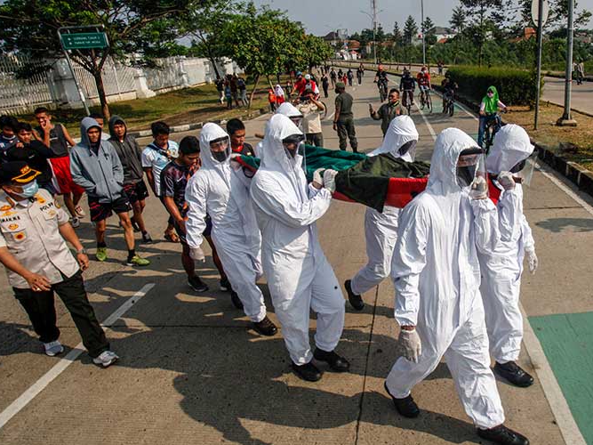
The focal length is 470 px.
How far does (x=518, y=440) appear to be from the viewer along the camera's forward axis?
2881 millimetres

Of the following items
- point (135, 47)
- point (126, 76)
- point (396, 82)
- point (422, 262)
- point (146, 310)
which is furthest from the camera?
point (396, 82)

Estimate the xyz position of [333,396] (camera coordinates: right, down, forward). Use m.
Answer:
(0.29, 1.33, 3.60)

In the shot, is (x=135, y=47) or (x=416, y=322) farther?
(x=135, y=47)

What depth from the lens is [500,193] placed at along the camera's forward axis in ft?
11.4

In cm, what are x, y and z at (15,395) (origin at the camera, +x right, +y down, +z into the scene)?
(-235, 145, 406)

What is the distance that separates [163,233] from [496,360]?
5551 mm

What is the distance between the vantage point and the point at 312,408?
138 inches

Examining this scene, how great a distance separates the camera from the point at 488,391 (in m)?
2.87

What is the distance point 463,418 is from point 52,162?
707 centimetres

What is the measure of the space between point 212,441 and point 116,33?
71.1ft

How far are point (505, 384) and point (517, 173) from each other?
1623 mm

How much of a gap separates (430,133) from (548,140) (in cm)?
350

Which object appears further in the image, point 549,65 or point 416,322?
point 549,65

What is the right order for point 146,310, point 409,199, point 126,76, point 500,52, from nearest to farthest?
point 409,199 → point 146,310 → point 126,76 → point 500,52

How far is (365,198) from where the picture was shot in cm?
353

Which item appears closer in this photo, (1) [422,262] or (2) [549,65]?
(1) [422,262]

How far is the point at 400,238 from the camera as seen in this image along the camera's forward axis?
280 cm

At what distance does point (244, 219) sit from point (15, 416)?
93.9 inches

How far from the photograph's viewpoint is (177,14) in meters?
22.7

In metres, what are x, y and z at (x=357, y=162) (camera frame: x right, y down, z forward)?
(0.55, -0.54, 4.19)

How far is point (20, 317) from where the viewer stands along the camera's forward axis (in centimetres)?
541

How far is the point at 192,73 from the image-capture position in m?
39.9
